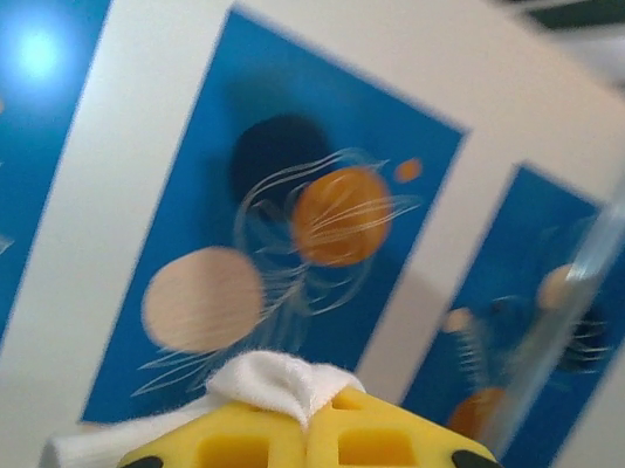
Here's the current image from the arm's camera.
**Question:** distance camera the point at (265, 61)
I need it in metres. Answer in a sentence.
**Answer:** The point at (265, 61) sits 0.591 metres from the camera.

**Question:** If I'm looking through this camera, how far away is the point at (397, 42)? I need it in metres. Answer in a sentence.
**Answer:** By my estimate, the point at (397, 42) is 0.649 metres from the camera.

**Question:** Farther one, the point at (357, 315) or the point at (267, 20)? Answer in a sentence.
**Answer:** Comparing the point at (267, 20) and the point at (357, 315), the more distant object is the point at (357, 315).

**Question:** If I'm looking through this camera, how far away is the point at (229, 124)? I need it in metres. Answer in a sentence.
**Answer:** Along the camera's viewing axis, the point at (229, 124) is 0.600 metres out.

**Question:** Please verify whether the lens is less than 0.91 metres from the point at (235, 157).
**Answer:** yes

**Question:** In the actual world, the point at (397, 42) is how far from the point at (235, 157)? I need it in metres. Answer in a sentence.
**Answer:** The distance separating the point at (397, 42) and the point at (235, 157) is roughly 0.280 metres.

